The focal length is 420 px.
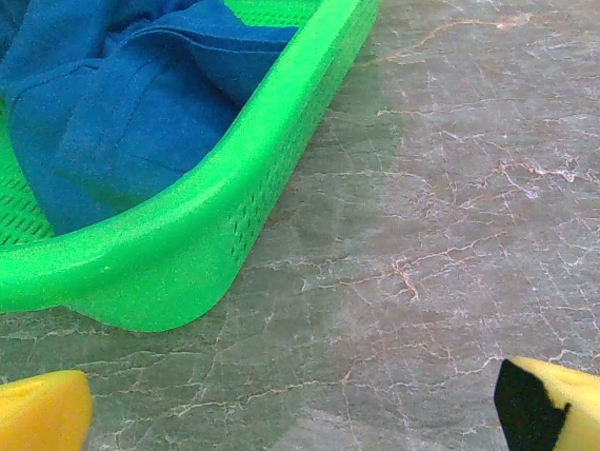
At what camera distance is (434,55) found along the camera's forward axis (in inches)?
11.91

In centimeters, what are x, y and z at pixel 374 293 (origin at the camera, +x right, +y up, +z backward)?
(3.2, -3.0, -18.2)

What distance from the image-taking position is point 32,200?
8.93 inches

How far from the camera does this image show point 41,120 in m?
0.20

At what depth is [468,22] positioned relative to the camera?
330 millimetres

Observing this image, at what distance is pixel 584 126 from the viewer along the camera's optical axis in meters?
0.24

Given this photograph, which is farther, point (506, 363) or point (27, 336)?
point (27, 336)

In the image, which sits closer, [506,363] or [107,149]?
[506,363]

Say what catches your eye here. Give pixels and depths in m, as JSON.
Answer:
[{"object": "green basket", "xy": [260, 206], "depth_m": 0.186}, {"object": "blue t-shirt", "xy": [113, 100], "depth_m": 0.154}]

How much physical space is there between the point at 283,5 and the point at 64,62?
19.5cm

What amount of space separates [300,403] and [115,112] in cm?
12.9

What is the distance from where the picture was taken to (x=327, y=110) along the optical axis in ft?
0.89

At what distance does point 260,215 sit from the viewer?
19.2cm

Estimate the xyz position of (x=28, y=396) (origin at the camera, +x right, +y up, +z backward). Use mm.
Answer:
(-51, -32, -76)

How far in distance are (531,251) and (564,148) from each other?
8.0 cm

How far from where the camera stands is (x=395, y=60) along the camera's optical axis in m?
0.30

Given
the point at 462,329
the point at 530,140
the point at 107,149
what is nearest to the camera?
the point at 107,149

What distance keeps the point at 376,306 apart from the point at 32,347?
0.15 m
